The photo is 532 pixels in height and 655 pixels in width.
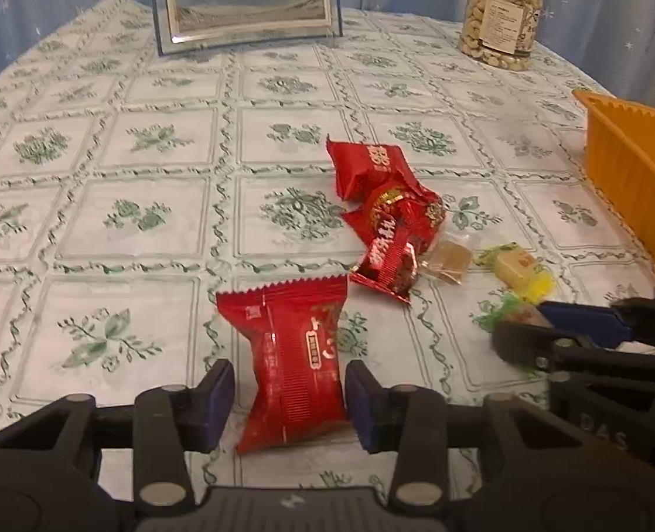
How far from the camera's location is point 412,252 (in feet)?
0.716

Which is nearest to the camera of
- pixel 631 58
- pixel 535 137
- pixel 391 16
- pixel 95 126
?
pixel 95 126

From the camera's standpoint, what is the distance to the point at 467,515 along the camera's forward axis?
55 mm

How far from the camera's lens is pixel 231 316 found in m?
0.155

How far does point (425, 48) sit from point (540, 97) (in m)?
0.163

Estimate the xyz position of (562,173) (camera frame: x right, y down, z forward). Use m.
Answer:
(0.202, -0.078, 0.329)

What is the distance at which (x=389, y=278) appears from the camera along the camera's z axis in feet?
0.698

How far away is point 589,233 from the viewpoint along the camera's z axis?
0.908ft

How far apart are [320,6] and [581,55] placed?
746 millimetres

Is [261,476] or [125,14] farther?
[125,14]

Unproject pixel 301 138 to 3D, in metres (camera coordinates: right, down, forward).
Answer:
(-0.018, -0.093, 0.311)

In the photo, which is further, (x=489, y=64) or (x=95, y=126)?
(x=489, y=64)

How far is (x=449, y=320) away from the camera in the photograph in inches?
8.32

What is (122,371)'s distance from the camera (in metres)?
0.171

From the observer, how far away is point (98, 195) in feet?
0.813

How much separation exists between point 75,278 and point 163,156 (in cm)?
11.7

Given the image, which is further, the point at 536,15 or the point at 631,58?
the point at 631,58

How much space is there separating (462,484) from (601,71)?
3.393ft

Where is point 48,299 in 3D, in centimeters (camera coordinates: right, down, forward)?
(-14.1, 1.7, 19.0)

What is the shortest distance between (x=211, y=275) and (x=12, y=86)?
0.369 metres

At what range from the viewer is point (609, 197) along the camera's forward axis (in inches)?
12.19

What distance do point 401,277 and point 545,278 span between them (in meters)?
0.091

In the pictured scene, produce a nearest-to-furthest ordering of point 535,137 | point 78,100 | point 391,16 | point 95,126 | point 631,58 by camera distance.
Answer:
point 95,126
point 78,100
point 535,137
point 391,16
point 631,58
